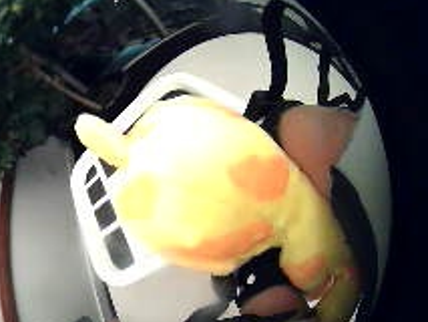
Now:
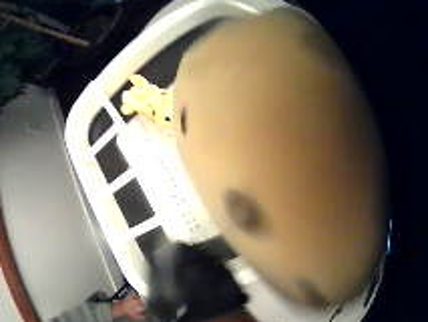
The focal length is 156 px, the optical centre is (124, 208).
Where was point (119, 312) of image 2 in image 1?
out of view
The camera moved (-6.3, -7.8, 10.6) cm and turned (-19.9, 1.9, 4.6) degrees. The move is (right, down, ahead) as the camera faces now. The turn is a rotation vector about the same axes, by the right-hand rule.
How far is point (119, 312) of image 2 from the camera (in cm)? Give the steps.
Match in image 1: out of view, so can't triangulate
Estimated depth ≈ 47.7 cm
